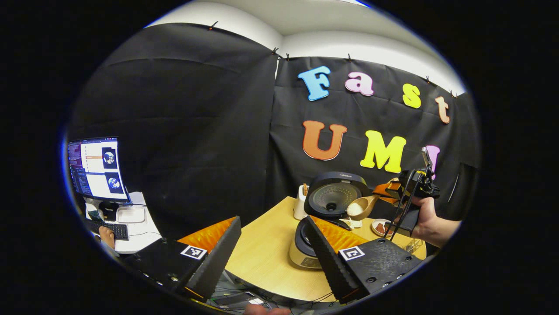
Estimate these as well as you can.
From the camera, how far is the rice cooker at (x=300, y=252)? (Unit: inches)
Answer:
approx. 13.1 inches
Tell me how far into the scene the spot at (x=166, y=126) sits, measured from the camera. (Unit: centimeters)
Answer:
approx. 51.9 centimeters
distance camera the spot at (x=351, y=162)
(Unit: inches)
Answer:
approx. 34.4 inches
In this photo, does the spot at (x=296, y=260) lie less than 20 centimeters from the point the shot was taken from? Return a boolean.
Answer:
false
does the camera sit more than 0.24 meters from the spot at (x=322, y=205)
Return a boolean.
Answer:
true
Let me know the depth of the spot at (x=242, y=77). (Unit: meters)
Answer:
approx. 0.768 meters
